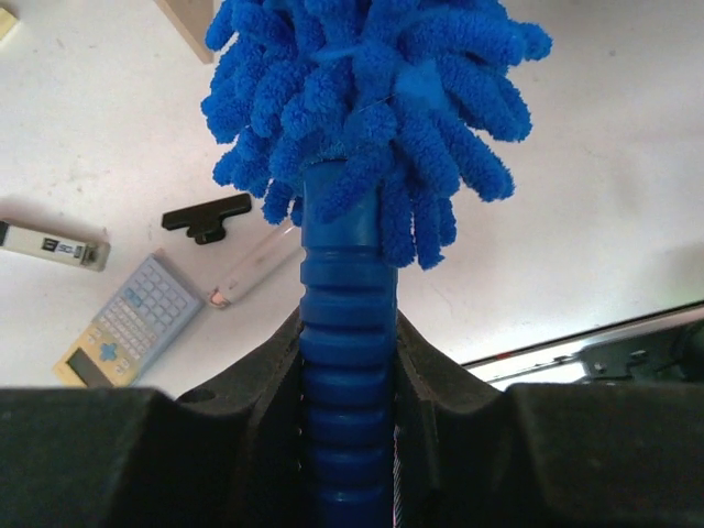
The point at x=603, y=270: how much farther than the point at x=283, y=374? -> About 30.7 cm
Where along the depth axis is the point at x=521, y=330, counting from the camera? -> About 40.0 cm
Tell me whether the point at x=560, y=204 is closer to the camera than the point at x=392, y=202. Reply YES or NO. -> NO
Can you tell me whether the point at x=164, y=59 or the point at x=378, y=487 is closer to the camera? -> The point at x=378, y=487
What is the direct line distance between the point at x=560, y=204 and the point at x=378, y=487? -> About 37.7 cm
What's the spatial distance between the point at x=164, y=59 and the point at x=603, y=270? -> About 52.7 cm
